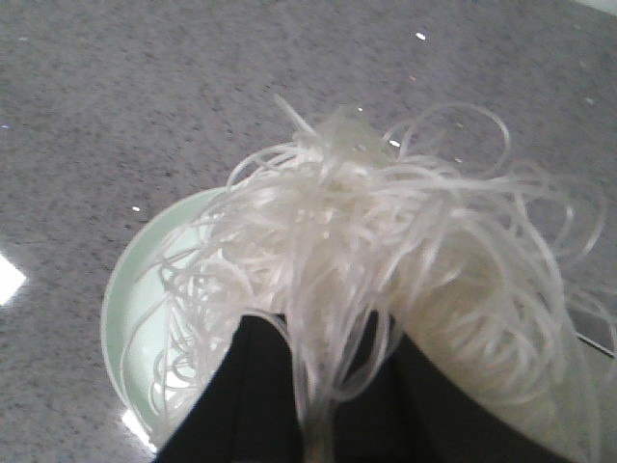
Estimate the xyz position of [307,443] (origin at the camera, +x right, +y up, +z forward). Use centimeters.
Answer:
(0.0, -3.9, 8.3)

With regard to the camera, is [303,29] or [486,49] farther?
[303,29]

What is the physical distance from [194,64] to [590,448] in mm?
424

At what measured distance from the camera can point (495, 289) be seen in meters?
0.127

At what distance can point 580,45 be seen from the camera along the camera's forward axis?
0.413 metres

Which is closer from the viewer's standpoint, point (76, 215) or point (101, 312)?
point (101, 312)

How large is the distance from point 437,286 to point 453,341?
0.56 inches

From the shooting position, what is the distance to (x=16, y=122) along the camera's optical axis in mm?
448

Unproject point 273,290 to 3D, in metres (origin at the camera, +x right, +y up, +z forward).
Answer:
(-0.008, -0.018, 0.123)

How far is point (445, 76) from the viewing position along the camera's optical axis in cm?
41.6

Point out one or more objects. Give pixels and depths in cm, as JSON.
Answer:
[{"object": "pale mint-green plate", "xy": [120, 319], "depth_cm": 33.5}, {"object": "vermicelli", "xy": [386, 251], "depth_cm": 11.6}]

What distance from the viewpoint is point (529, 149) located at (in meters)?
0.377

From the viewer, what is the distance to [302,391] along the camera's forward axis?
0.086 m

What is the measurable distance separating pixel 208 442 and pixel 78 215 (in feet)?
1.220

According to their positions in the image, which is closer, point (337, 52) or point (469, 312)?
point (469, 312)

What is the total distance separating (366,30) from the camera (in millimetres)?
449

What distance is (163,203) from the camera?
1.287 feet

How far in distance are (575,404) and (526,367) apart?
174mm
